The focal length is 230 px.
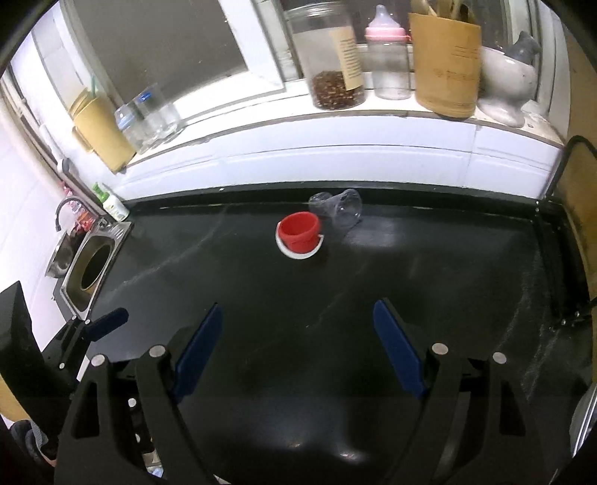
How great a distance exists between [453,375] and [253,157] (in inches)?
16.29

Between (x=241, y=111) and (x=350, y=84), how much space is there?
8.99 inches

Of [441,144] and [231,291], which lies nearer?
[441,144]

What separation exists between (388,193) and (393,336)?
315mm

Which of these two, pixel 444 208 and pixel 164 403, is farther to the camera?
pixel 444 208

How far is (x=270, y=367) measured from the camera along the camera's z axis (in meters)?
0.28

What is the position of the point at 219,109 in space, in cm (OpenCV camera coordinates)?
(-16.8, -28.3, 40.1)

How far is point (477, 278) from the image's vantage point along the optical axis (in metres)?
0.27

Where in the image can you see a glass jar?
(330, 56)

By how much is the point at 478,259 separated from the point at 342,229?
9.31 inches

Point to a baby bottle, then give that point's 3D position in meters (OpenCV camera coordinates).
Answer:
[388, 56], at (0.121, -0.257, 0.217)

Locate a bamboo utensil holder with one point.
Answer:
(446, 63)

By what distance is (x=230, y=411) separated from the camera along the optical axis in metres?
0.25

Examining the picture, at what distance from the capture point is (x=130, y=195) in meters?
0.61

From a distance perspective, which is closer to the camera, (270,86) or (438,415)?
(438,415)

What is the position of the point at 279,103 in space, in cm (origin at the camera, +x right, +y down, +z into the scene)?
(-3.6, -24.9, 34.8)

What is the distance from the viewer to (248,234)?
431 mm

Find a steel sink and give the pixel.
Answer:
[91, 267]

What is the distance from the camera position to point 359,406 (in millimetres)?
225

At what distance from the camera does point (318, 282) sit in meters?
0.34

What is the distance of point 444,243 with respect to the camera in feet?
1.02
